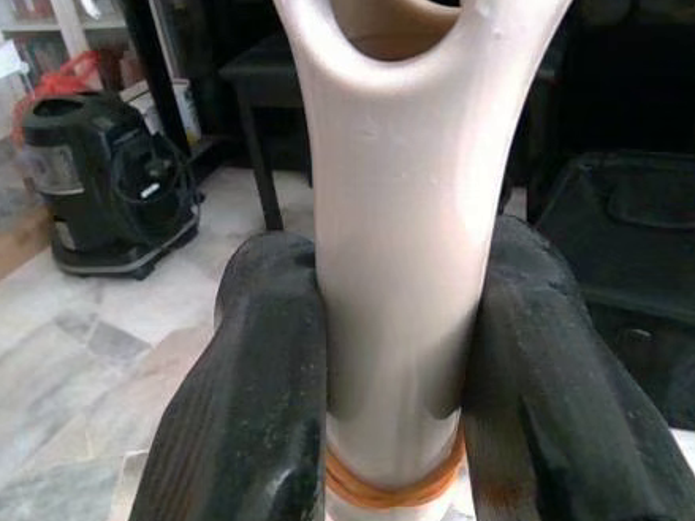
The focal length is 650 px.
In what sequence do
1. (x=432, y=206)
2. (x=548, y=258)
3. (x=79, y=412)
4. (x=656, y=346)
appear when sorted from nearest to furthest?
(x=432, y=206), (x=548, y=258), (x=656, y=346), (x=79, y=412)

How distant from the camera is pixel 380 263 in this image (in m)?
0.072

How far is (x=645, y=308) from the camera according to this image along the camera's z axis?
862mm

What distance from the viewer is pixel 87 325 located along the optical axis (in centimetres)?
129.9

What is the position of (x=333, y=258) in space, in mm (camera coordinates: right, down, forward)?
(-2, 0, 77)

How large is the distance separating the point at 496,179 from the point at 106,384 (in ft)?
3.929

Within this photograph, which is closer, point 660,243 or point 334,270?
point 334,270

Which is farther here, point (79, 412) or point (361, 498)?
point (79, 412)

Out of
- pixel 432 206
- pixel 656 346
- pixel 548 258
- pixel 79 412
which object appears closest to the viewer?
pixel 432 206

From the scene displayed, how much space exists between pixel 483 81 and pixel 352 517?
0.238 feet

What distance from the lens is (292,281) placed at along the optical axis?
0.081m

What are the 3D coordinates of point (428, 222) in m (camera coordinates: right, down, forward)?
(0.008, -0.004, 0.069)

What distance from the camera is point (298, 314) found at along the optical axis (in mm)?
74

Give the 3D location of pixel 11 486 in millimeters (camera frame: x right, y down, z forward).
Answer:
(-518, 348, 1008)

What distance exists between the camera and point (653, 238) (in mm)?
977

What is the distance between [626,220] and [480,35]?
1053 mm

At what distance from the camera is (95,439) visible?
106.2 centimetres

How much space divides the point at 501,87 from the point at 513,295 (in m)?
0.028

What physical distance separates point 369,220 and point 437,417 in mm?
34

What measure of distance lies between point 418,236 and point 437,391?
26 mm

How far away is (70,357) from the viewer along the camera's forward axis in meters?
1.230

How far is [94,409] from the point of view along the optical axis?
3.665ft

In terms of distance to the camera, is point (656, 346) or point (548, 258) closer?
point (548, 258)
